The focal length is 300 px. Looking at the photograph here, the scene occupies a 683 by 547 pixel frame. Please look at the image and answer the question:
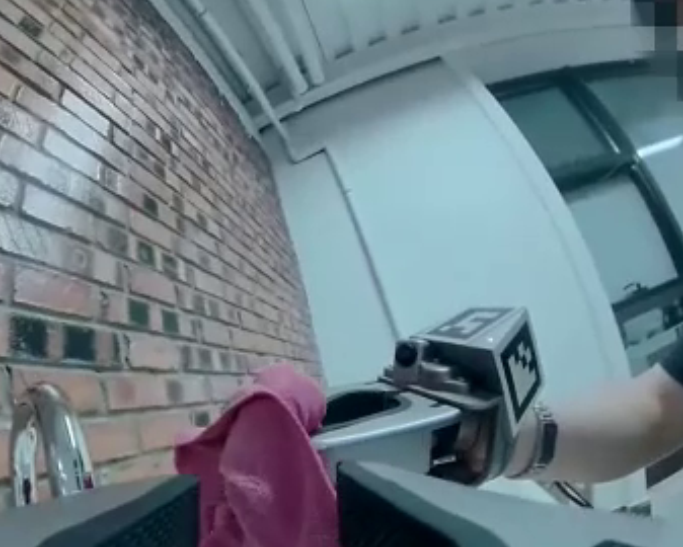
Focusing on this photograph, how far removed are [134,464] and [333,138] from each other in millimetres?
2058

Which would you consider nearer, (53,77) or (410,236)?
(53,77)

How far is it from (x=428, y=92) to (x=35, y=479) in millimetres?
2433

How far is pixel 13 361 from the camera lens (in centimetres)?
18.6

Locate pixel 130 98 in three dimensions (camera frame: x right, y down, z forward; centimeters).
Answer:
(-46.3, -43.8, 57.1)

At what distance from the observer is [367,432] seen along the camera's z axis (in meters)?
0.14

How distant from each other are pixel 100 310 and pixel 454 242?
1.58 metres

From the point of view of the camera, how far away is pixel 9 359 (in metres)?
0.18

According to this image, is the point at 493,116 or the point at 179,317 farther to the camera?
the point at 493,116

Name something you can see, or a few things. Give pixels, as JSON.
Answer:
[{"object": "pink cloth", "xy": [266, 519]}]

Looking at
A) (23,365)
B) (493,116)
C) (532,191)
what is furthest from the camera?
(493,116)

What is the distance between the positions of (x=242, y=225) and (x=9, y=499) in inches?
38.67

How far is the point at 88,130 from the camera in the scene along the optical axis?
1.324 ft

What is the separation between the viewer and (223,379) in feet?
1.91

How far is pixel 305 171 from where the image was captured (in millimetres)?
1959

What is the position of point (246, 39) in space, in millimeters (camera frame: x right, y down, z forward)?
(-514, -1512, 1678)

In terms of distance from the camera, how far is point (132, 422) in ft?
1.03

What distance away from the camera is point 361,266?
1655 millimetres
